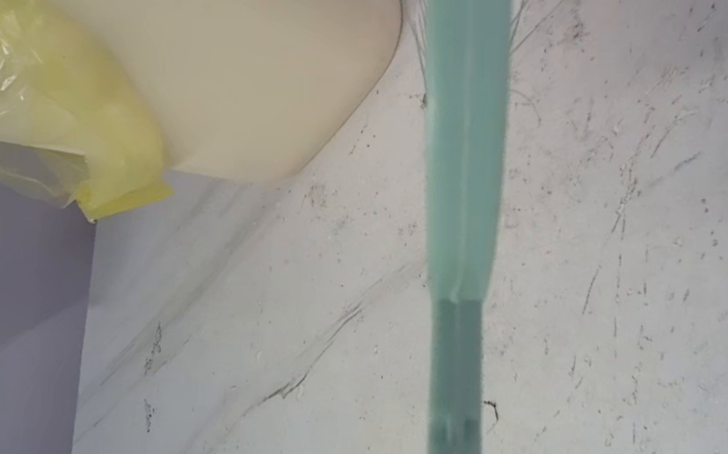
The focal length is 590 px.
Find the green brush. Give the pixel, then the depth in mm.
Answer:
(466, 76), 70 mm

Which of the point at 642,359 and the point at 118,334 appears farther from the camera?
the point at 118,334

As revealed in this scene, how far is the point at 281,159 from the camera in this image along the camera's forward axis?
41.8 cm

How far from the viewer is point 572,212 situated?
10.76 inches

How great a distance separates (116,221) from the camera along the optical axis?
69.0 centimetres

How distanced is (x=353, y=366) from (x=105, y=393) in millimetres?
375

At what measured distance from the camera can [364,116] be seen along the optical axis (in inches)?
15.72

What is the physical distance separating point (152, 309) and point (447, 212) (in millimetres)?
557

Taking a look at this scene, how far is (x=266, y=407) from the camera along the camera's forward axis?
0.433 metres

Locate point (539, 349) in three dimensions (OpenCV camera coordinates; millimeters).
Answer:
(85, 55, 277)

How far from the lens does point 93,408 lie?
0.661 meters

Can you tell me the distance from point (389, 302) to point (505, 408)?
98 mm

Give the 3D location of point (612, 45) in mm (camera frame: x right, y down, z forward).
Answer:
(119, -82, 269)

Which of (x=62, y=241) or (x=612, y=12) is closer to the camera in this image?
(x=612, y=12)

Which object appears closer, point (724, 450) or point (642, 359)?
point (724, 450)

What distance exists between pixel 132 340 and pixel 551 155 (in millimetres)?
475

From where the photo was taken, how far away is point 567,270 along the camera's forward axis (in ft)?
0.889

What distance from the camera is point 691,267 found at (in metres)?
0.229
